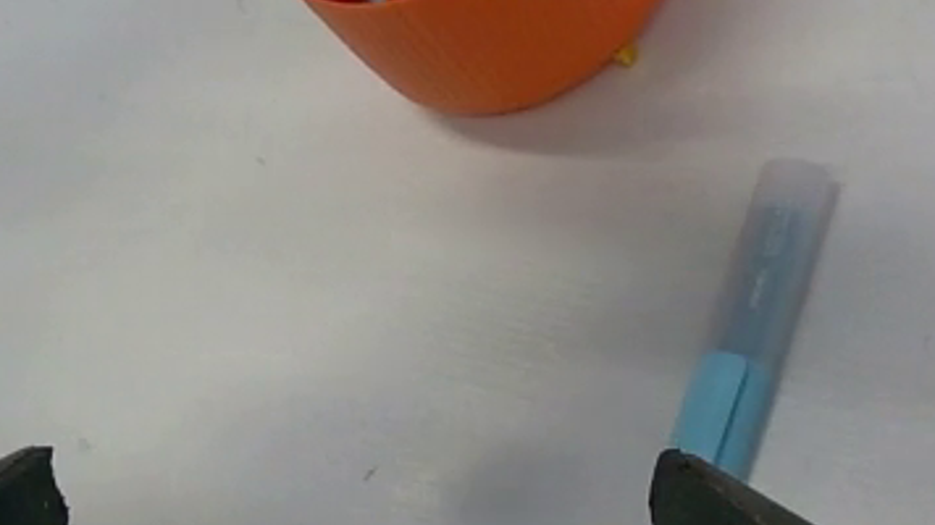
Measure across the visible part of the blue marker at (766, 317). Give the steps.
Real size: about 2.5 cm
Edge pixels: (720, 303), (795, 327)
Size in the image = sqrt((795 - 720)^2 + (327 - 303)^2) = 79 px
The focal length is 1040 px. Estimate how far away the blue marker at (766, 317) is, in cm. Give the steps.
Depth = focal length * real size / size in the image = 1040 * 2.5 / 79 = 32.9 cm
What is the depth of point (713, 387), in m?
0.330
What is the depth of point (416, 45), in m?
0.372
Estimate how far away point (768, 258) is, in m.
0.340
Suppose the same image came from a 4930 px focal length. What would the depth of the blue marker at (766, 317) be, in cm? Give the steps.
Depth = focal length * real size / size in the image = 4930 * 2.5 / 79 = 156.0 cm
